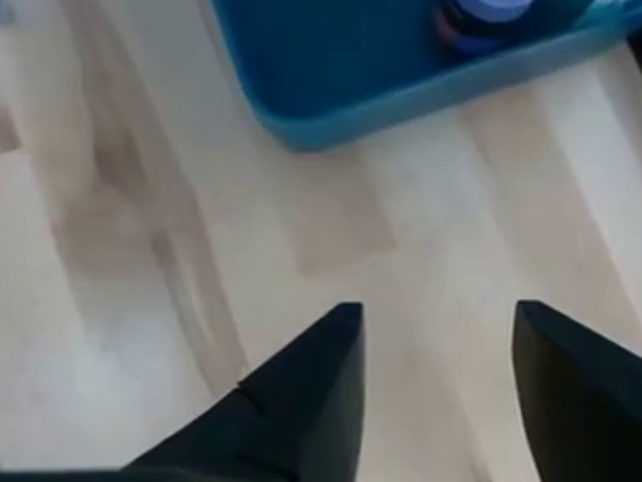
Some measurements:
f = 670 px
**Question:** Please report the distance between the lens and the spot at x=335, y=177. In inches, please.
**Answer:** approx. 11 in

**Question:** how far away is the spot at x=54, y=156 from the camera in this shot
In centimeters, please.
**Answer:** approx. 29 cm

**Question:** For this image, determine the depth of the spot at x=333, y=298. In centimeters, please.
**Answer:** approx. 28 cm

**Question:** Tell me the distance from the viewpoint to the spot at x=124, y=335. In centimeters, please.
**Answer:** approx. 28 cm

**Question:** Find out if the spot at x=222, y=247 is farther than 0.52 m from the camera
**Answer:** no

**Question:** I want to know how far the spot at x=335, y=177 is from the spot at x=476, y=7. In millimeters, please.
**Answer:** approx. 96 mm

